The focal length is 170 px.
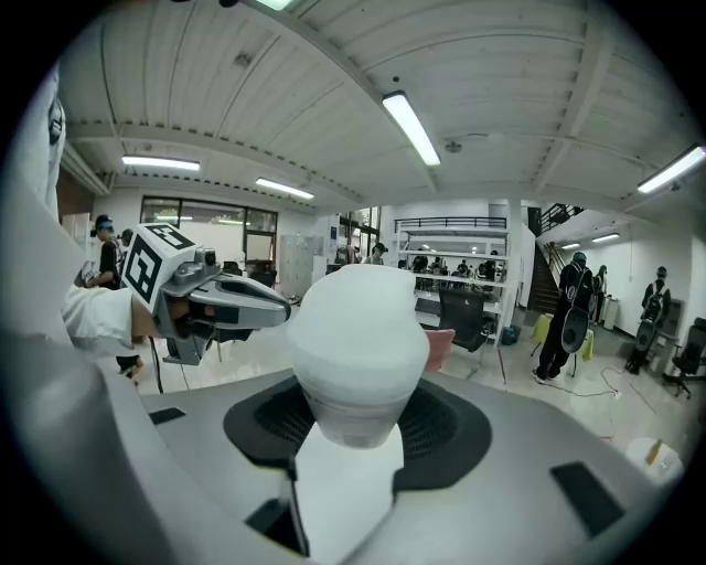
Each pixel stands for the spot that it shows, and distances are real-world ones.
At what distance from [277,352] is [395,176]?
379.7cm

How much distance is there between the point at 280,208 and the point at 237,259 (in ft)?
6.976

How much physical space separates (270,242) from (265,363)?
4.067 metres

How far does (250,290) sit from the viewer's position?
7.49 inches

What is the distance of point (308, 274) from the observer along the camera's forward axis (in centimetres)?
519.4

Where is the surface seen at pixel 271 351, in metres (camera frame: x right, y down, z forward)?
(-1.238, 0.953, 2.183)

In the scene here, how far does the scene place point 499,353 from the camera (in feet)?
6.734

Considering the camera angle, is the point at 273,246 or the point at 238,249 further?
the point at 273,246

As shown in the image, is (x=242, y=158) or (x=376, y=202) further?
(x=376, y=202)

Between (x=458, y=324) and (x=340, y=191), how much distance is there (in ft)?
12.115

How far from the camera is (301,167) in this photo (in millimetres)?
2762

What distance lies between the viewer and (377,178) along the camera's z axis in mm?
3152

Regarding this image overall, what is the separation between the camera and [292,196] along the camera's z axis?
14.300 ft

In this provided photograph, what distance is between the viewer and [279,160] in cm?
242.2

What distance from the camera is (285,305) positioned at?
178mm

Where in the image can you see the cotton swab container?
(355, 348)

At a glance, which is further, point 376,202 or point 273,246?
point 273,246

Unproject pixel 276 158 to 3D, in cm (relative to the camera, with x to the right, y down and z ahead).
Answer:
(-143.0, -225.1, 236.6)
